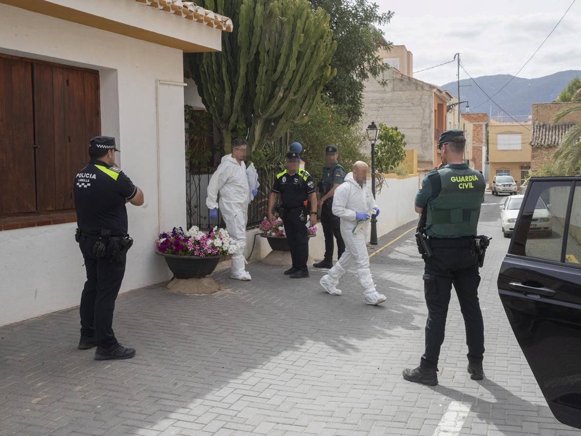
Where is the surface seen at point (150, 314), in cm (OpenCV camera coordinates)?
(-158, 109, 695)

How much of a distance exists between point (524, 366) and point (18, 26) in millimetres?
5979

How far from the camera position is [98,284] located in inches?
210

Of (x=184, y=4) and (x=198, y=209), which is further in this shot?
(x=198, y=209)

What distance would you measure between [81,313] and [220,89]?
5.62 m

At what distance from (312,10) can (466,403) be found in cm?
1410

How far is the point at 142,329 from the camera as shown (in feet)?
20.9

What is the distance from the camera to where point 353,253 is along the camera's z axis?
7690 mm

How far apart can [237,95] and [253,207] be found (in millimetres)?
2267

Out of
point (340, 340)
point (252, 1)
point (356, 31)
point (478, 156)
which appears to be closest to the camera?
point (340, 340)

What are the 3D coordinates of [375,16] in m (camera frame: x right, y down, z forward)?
(2.47, -5.84, 17.87)

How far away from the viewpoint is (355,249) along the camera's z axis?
7615 millimetres

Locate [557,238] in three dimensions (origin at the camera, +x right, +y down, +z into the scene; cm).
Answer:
(166, 13, 382)

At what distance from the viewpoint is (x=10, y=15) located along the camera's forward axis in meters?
6.34

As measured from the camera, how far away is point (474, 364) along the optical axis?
507 centimetres

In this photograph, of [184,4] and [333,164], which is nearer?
[184,4]

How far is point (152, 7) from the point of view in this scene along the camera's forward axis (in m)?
7.63

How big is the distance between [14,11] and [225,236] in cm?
361

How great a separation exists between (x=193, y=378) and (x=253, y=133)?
6.60 metres

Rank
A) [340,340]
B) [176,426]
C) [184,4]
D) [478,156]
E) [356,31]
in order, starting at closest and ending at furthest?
[176,426] → [340,340] → [184,4] → [356,31] → [478,156]

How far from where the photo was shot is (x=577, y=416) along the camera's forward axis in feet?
11.7

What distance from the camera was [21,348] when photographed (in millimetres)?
5630

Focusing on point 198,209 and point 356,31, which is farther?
point 356,31
